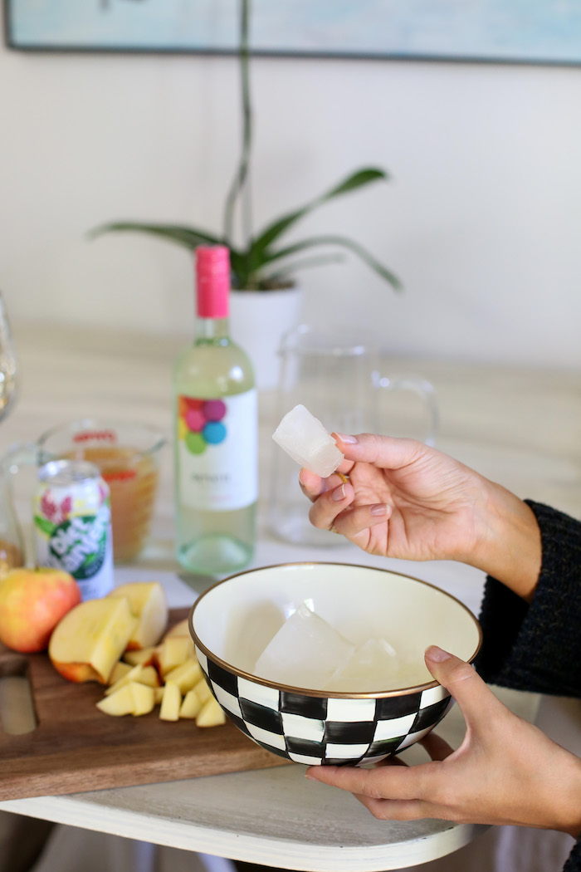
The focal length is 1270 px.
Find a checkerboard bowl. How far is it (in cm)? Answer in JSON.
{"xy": [358, 620], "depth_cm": 96.6}
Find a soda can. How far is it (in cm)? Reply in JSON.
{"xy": [75, 524], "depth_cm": 105.1}
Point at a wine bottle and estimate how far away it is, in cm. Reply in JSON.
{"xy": [215, 433], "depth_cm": 111.5}
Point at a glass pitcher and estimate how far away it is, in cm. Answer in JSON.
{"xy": [339, 407], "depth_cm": 124.4}
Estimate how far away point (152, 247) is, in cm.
199.1
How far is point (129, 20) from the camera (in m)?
1.841
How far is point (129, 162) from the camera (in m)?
1.950
